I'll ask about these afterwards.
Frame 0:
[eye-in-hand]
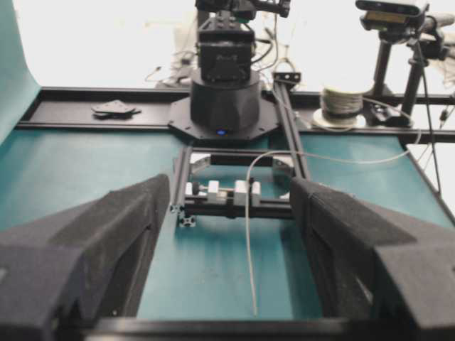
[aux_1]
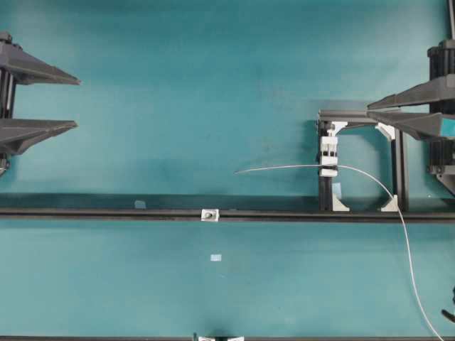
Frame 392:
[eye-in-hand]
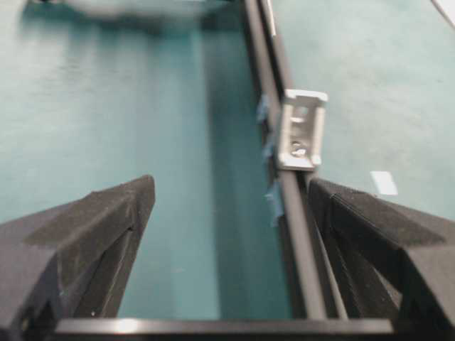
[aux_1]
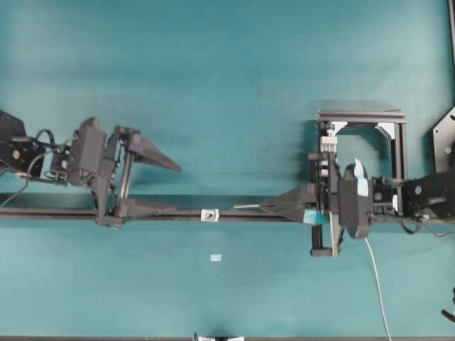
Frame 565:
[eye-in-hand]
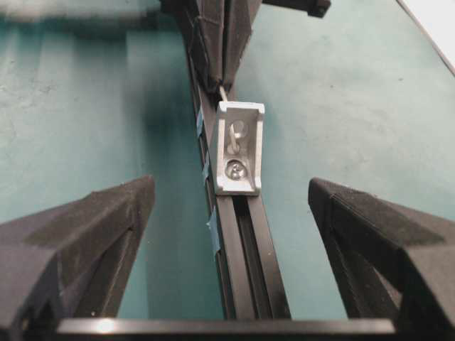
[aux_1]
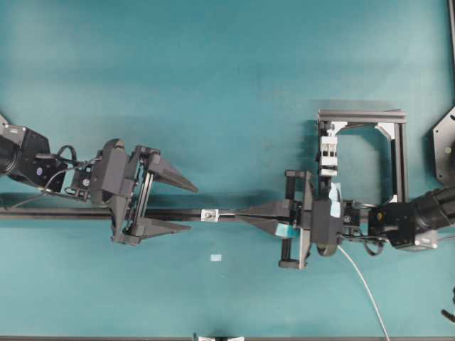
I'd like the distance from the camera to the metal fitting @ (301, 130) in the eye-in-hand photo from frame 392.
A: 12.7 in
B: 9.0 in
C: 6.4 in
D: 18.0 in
B
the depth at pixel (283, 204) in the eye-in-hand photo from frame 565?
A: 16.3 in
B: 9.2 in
B
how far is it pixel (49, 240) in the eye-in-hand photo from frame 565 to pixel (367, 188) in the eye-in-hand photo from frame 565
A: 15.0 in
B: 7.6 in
B
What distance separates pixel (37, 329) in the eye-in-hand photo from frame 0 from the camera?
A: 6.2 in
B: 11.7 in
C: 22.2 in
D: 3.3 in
D
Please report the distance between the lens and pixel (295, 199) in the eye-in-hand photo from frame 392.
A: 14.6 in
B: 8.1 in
B
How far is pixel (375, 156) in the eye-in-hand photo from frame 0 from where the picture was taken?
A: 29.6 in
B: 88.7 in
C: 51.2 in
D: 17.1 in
A
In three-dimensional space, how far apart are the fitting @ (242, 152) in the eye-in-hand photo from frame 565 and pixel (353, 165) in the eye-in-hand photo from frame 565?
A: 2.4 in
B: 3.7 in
B
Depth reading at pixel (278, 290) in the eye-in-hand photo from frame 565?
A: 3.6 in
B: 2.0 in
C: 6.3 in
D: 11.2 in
C
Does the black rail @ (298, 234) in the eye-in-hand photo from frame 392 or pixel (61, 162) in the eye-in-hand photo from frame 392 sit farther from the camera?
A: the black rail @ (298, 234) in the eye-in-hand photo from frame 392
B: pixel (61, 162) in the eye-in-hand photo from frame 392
B
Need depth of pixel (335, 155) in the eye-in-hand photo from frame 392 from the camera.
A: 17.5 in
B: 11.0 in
B
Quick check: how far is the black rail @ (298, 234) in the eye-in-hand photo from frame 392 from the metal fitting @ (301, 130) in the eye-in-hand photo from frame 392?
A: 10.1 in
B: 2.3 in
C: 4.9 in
B
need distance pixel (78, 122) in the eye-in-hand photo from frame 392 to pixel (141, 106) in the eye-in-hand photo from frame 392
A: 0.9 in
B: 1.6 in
B
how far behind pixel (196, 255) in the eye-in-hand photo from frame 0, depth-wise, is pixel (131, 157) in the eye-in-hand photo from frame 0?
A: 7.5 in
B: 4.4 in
A
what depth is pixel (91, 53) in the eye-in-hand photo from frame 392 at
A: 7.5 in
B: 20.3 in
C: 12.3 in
C
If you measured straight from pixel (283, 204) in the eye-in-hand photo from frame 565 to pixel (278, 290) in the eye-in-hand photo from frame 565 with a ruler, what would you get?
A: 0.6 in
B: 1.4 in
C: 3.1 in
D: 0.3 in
C
